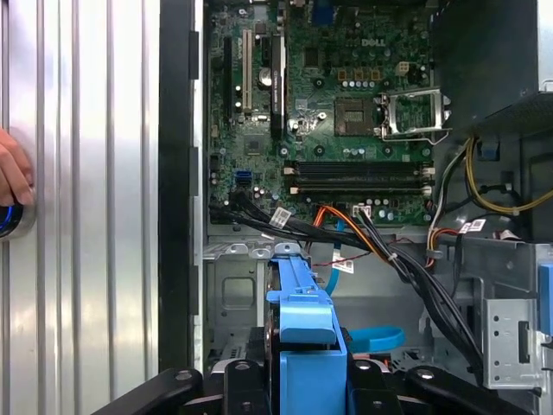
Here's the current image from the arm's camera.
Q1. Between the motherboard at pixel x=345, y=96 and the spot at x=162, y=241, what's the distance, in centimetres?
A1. Best guess: 26 centimetres.

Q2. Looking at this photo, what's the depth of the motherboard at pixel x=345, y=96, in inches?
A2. About 15 inches from the camera.

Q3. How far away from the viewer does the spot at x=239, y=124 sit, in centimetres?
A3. About 37 centimetres from the camera.

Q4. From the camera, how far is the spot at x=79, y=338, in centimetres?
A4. I'd estimate 39 centimetres.

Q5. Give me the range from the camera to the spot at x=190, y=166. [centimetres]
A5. It's about 22 centimetres away.

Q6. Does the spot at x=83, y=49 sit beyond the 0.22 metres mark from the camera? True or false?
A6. true

